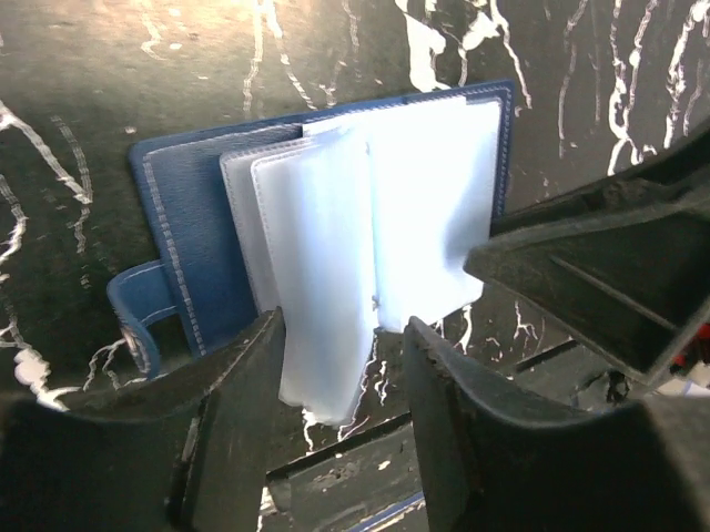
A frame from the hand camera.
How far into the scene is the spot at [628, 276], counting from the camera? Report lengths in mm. Roughly 151 mm
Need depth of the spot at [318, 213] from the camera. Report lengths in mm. Roughly 138 mm
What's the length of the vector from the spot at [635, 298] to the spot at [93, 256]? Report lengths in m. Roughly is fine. Roughly 0.19 m
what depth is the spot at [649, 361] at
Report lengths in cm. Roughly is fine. Roughly 15 cm
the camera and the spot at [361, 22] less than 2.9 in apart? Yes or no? No
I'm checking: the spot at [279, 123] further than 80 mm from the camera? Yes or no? Yes
